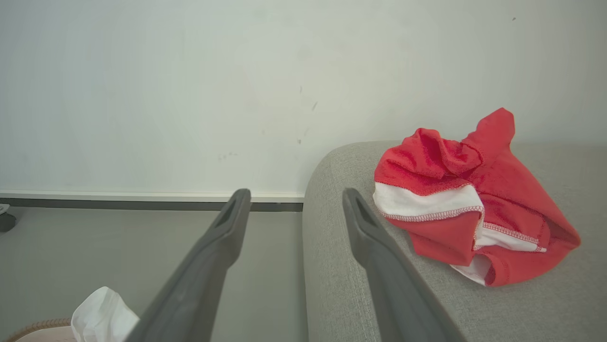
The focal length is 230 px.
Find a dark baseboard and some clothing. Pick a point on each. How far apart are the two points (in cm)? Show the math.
Dark baseboard: at (125, 205), depth ≈ 71.2 cm
Clothing: at (458, 194), depth ≈ 22.0 cm
Offset in the image plane ≈ 70.2 cm
Depth offset = 71.2 - 22.0 = 49.2 cm
Straight-line distance = sqrt(offset in the image plane^2 + depth offset^2) = sqrt(70.2^2 + 49.2^2) = 85.7 cm
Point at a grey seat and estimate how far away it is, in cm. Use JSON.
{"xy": [551, 308], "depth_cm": 19.6}
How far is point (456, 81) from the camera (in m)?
0.498
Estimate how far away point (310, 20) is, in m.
0.435
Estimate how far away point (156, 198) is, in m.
0.699
